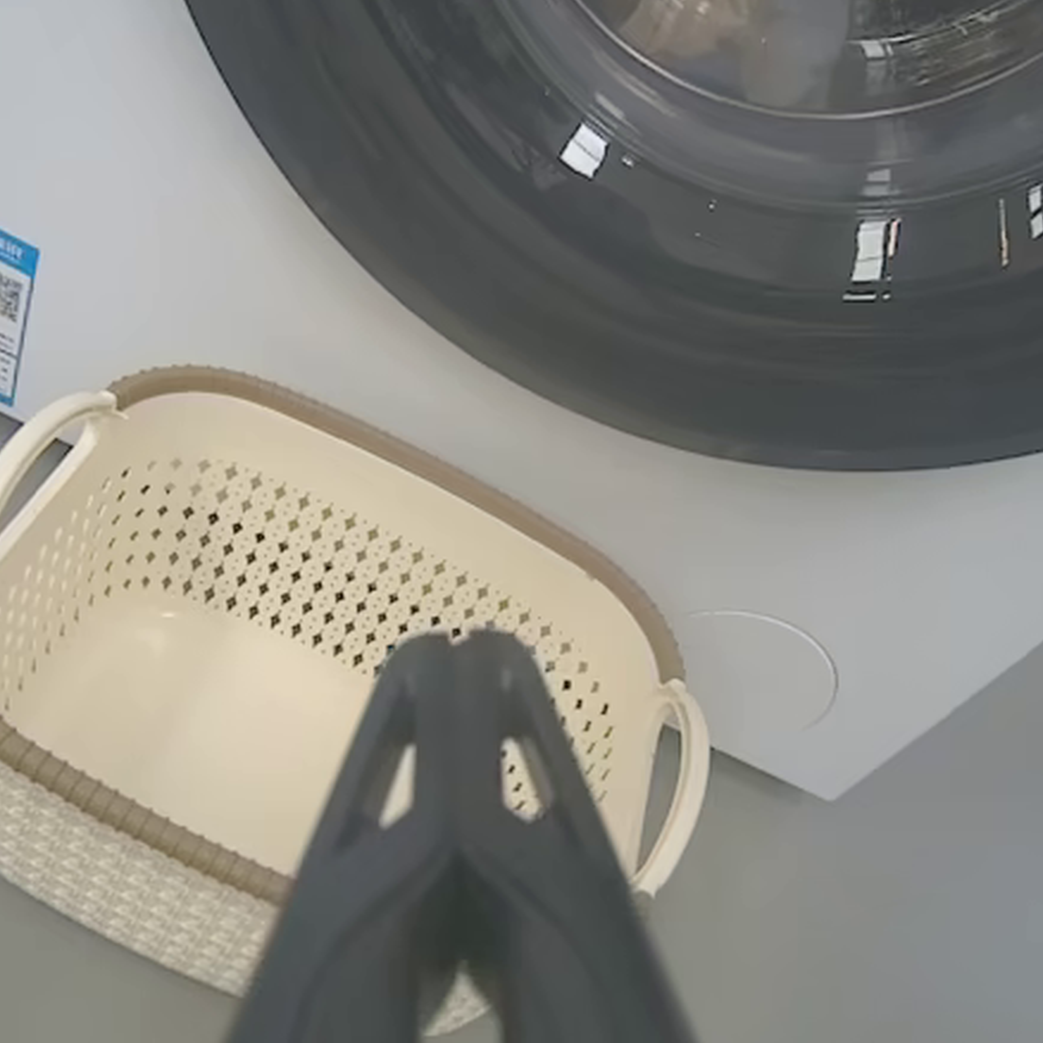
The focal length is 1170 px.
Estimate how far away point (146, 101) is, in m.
0.464
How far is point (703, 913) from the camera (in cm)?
57.9
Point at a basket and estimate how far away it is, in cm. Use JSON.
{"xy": [244, 539], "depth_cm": 56.4}
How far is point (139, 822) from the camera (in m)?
0.362
